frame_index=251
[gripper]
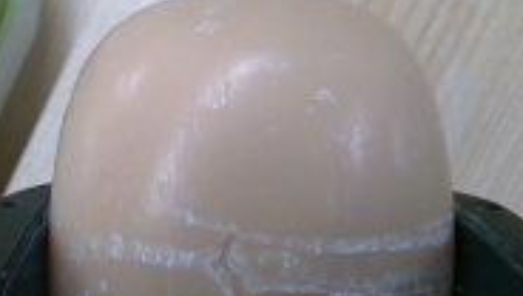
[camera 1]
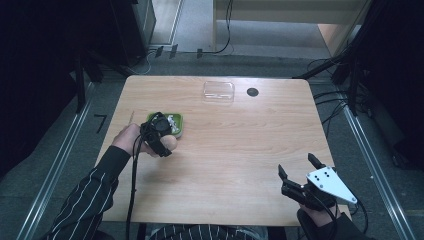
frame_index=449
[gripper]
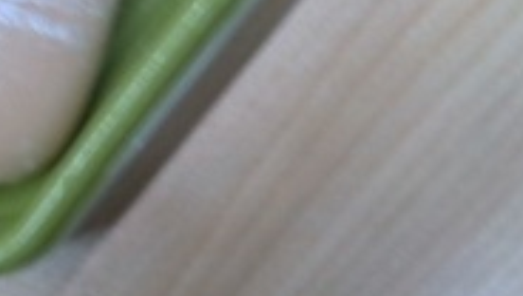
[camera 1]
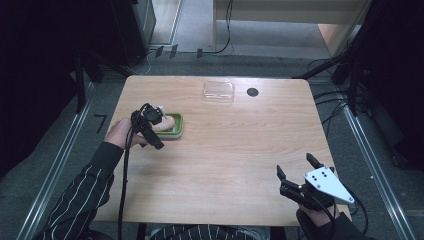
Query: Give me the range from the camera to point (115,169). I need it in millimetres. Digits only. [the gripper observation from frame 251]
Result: 65
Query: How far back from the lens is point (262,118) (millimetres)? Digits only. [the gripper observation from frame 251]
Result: 65
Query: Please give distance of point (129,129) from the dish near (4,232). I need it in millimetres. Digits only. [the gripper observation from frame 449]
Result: 35
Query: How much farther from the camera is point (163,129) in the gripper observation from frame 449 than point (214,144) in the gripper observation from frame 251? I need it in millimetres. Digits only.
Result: 94
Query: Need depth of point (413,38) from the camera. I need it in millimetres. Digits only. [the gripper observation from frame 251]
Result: 169
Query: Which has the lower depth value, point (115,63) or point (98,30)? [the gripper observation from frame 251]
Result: point (115,63)
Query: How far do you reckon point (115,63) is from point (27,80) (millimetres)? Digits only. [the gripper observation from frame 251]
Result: 105
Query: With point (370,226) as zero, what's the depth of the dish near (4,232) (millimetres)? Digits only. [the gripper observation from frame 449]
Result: -39
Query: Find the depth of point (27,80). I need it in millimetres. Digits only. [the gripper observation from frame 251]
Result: 162
